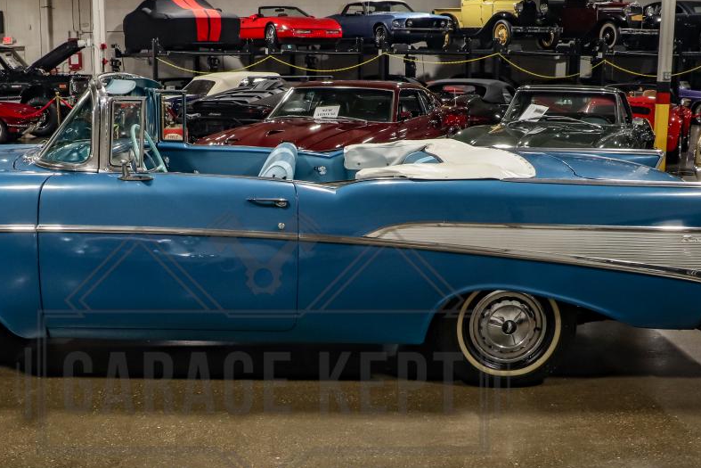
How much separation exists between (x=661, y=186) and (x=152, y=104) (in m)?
2.70

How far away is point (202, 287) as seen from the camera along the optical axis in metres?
4.11

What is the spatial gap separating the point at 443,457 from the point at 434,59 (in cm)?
2455

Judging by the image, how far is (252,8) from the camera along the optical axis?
2734 centimetres

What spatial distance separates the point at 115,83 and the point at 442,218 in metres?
1.78

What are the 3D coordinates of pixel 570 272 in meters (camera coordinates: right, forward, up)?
(1.01, 4.17, -0.18)

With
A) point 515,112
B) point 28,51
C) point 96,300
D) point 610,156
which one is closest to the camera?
point 96,300

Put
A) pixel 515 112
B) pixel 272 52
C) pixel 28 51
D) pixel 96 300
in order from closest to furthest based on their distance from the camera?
pixel 96 300 < pixel 515 112 < pixel 272 52 < pixel 28 51

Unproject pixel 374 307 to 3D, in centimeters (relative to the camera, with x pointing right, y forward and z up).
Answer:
(11, 418, -35)

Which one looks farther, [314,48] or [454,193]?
[314,48]

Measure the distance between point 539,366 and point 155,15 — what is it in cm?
1558

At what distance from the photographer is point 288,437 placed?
3756 millimetres

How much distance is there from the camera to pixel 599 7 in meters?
19.9

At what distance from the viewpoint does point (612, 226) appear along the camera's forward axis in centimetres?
414

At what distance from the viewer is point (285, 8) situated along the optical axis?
21792 millimetres

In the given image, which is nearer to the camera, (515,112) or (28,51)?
(515,112)

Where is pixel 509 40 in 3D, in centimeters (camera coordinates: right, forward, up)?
(358, 2059, 438)

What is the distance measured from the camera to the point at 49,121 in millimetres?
17067

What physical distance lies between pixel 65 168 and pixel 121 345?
1.13 meters

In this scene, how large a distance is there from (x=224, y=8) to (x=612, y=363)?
79.8 feet

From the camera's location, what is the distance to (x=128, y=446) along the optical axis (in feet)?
11.8

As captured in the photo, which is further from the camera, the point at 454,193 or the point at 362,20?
the point at 362,20

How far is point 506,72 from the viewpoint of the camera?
24.2m
